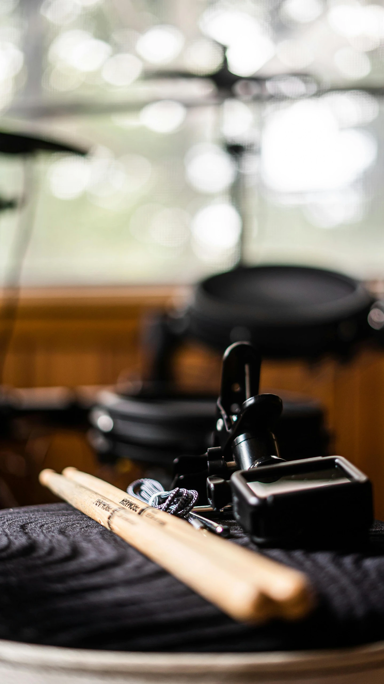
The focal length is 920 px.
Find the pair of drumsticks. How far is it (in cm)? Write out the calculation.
Pixel: (189, 552)
Opposite edges: (42, 472), (306, 613)
Apparent span = √((306 - 42)² + (613 - 472)²) = 299 px
Actual span ≈ 18.3 cm
Distance from the camera = focal length · actual span / apparent span = 920 · 18.3 / 299 = 56.3 cm
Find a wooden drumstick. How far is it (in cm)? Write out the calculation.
Pixel: (221, 551)
Opposite edges: (69, 467), (311, 602)
Apparent span = √((311 - 69)² + (602 - 467)²) = 277 px
Actual span ≈ 16.4 cm
Distance from the camera = focal length · actual span / apparent span = 920 · 16.4 / 277 = 54.5 cm
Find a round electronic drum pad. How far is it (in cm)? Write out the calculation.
Pixel: (282, 310)
Opposite edges: (190, 307), (368, 312)
Apparent span = √((368 - 190)² + (312 - 307)²) = 178 px
Actual span ≈ 20.2 cm
Distance from the camera = focal length · actual span / apparent span = 920 · 20.2 / 178 = 104.4 cm
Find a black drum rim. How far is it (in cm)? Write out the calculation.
Pixel: (277, 313)
Opposite edges: (193, 304), (372, 300)
Apparent span = √((372 - 193)² + (304 - 300)²) = 179 px
Actual span ≈ 20.2 cm
Distance from the camera = focal length · actual span / apparent span = 920 · 20.2 / 179 = 103.8 cm
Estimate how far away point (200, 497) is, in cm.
67.0
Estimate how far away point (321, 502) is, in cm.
60.2
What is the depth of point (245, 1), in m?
1.509
